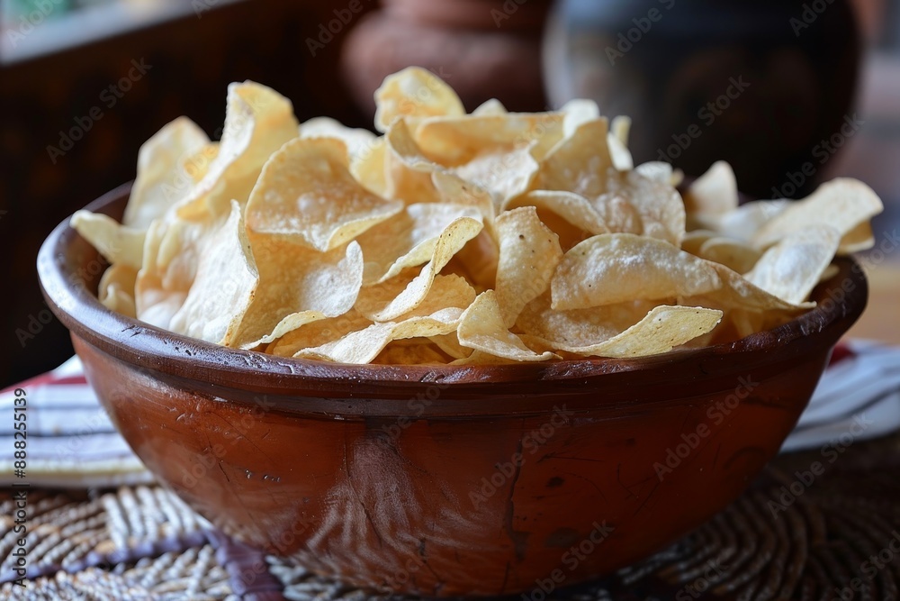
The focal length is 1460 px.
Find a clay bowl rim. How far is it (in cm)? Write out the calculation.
Location: (409, 378)
Edges: (62, 322), (831, 347)
Size in the image = √((831 - 62)² + (347 - 322)²) = 769 px
Physical size ≈ 22.7 cm
Distance = focal length · physical size / size in the image = 1460 · 22.7 / 769 = 43.1 cm
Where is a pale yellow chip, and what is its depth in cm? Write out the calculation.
Location: (628, 273)
Edges: (554, 275), (713, 269)
Size in the image = √((713 - 554)² + (275 - 269)²) = 159 px
Physical size ≈ 5.1 cm
Distance = focal length · physical size / size in the image = 1460 · 5.1 / 159 = 46.8 cm
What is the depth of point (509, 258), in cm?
46.5
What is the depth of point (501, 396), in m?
0.419
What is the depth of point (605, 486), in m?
0.453
